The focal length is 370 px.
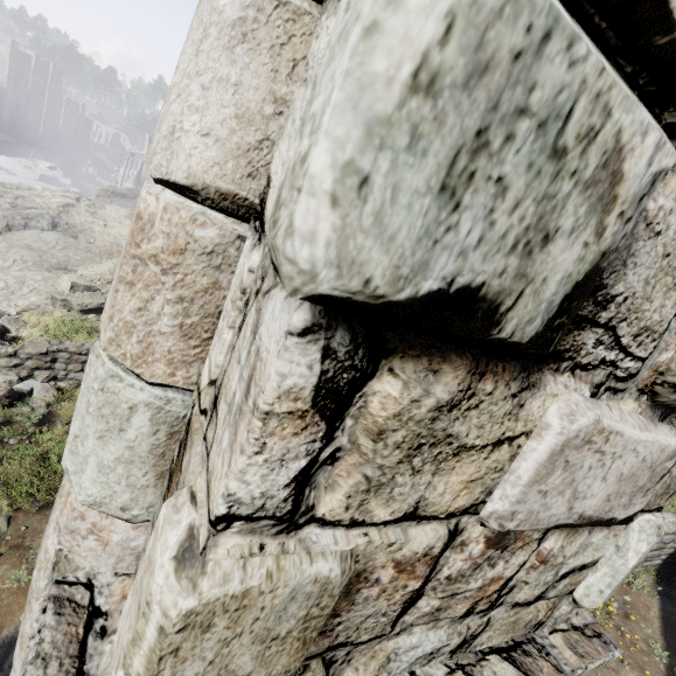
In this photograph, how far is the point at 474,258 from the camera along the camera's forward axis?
669 mm

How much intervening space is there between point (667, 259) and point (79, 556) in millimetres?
2367

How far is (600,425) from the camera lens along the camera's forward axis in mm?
1182

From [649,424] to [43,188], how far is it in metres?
22.6

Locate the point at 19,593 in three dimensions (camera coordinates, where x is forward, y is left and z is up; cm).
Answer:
(349, 288, -231)

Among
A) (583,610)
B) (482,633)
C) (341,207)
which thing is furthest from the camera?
(583,610)

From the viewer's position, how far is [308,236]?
1.88 feet

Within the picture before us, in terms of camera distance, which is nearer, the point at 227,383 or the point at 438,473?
the point at 227,383

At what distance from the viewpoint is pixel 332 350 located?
0.76 m

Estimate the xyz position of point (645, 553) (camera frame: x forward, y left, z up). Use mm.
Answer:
(1998, -1689, -1187)

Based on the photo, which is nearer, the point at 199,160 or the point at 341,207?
the point at 341,207

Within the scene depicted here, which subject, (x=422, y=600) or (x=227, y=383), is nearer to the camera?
(x=227, y=383)

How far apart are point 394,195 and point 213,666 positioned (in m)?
1.27

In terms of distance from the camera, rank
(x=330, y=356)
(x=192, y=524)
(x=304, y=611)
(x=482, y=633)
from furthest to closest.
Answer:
(x=482, y=633)
(x=304, y=611)
(x=192, y=524)
(x=330, y=356)

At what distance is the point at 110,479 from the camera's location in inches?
57.1

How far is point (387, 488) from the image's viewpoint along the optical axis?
1025 mm

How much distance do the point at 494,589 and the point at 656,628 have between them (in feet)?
17.6

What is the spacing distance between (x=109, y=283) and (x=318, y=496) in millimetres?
13546

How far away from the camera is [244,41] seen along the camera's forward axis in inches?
40.1

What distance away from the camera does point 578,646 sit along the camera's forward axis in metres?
2.18

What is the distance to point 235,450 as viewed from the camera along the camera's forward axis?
2.71 ft

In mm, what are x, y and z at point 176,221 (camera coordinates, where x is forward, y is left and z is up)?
(1156, 489, 356)

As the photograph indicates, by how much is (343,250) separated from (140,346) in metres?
0.99
